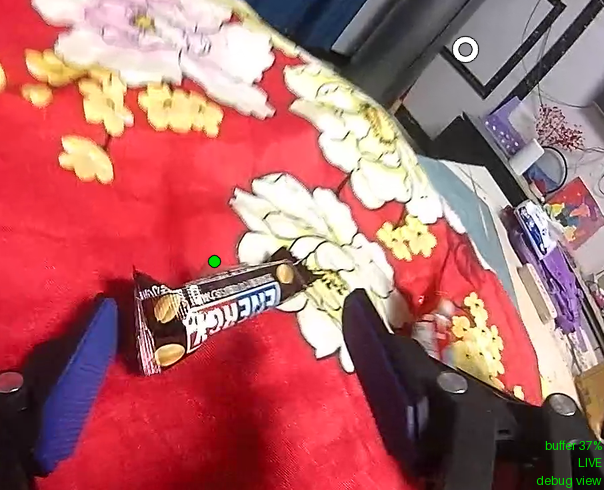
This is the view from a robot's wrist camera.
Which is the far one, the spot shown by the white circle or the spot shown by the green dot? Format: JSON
{"answer": "spot shown by the white circle"}
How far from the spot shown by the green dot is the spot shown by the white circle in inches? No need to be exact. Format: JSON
{"answer_in": 100}
